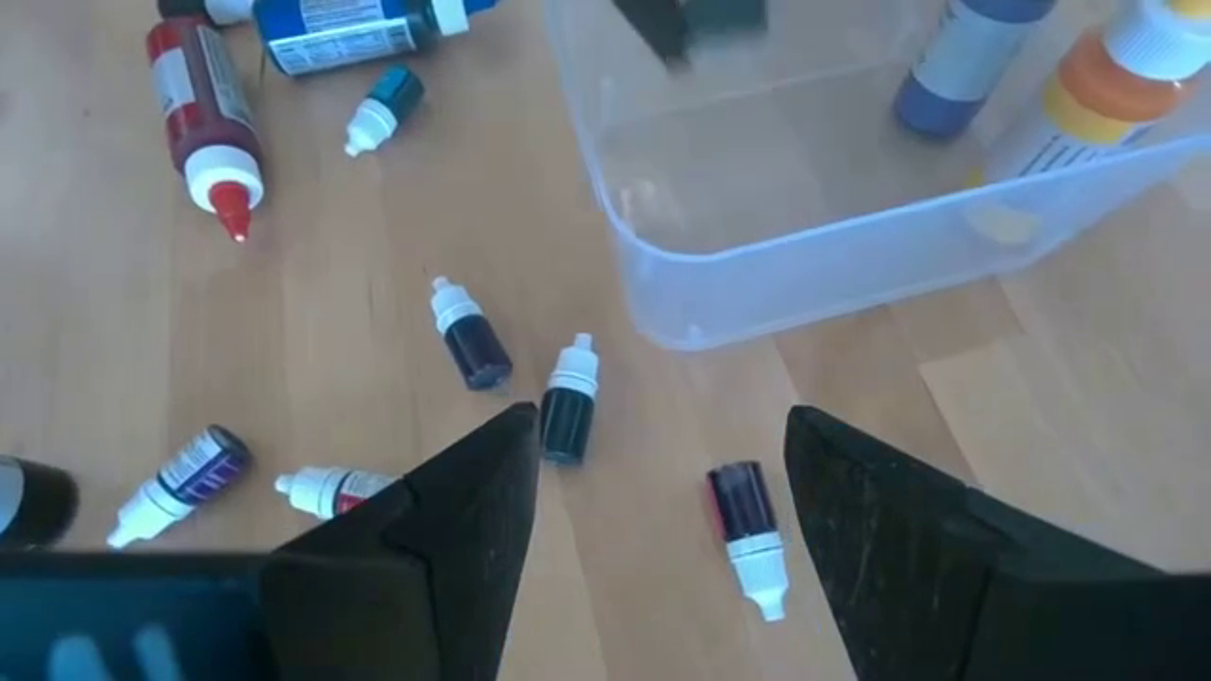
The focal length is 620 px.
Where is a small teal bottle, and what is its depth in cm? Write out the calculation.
Location: (388, 104)
Opposite edges: (349, 152), (413, 75)
Span in the image = √((413 - 349)² + (152 - 75)²) = 100 px
Actual span ≈ 4.7 cm
Distance from the camera = focal length × actual span / span in the image = 620 × 4.7 / 100 = 29.1 cm
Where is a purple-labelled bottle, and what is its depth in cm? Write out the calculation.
Location: (203, 470)
Opposite edges: (158, 472), (191, 511)
Span in the image = √((191 - 158)² + (511 - 472)²) = 51 px
Actual span ≈ 1.7 cm
Distance from the camera = focal length × actual span / span in the image = 620 × 1.7 / 51 = 20.7 cm
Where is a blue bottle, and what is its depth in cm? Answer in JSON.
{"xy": [973, 48], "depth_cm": 23.5}
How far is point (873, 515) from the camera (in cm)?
7.8
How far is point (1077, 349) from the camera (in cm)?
23.3
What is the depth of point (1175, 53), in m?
0.170
